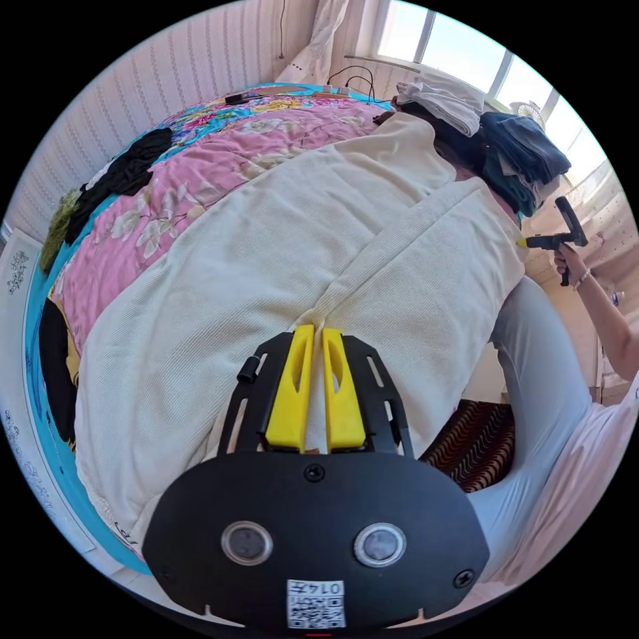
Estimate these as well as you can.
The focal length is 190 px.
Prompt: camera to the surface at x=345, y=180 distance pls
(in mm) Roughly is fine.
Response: About 235 mm.

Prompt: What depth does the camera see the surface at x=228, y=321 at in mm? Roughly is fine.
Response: About 155 mm.

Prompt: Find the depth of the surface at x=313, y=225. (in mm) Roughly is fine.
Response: About 210 mm.

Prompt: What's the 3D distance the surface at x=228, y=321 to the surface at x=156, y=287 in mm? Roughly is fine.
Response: About 120 mm.

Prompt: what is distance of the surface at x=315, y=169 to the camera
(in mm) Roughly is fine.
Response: About 242 mm.

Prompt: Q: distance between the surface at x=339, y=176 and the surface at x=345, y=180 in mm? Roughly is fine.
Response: About 16 mm.

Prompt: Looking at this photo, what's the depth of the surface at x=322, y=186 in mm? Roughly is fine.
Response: About 231 mm.

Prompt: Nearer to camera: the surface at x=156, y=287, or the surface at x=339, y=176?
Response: The surface at x=156, y=287.

